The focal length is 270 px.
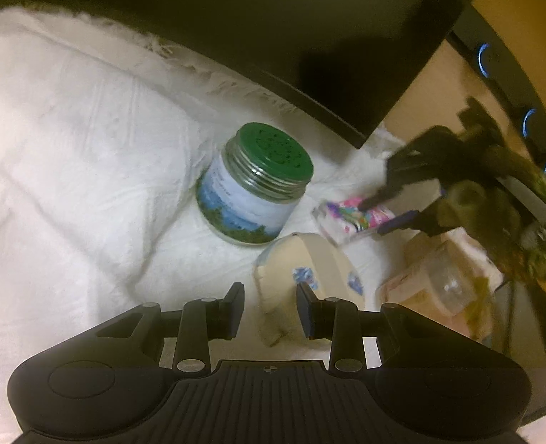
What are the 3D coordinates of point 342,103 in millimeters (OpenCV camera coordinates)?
(74, -128, 261)

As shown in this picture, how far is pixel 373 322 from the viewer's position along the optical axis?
0.091 metres

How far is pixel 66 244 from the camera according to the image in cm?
12.8

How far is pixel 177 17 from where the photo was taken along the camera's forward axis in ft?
0.729

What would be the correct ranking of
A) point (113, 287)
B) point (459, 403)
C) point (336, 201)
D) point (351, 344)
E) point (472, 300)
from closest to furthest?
point (459, 403), point (351, 344), point (113, 287), point (472, 300), point (336, 201)

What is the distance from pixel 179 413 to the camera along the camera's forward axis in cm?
4.2

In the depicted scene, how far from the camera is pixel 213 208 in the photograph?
19.8cm

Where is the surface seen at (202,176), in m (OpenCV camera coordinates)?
(-0.058, -0.037, 0.212)

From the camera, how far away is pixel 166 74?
25.8cm

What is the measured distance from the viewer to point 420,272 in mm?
233

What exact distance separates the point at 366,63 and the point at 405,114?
18.4 cm

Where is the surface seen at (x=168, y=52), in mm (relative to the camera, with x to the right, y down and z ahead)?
(-128, -210, 262)

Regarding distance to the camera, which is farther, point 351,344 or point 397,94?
point 397,94

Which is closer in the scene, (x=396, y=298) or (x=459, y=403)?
(x=459, y=403)

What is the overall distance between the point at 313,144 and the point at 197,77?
175 mm

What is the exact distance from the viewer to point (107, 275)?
0.136 metres

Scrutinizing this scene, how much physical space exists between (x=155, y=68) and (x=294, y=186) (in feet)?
0.739

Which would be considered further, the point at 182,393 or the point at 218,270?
the point at 218,270

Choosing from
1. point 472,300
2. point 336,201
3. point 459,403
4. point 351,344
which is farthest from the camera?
point 336,201

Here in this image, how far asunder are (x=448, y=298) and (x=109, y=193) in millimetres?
294

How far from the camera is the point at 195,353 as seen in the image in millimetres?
66

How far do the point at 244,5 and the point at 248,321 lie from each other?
1.002ft

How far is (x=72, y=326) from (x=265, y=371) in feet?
0.415
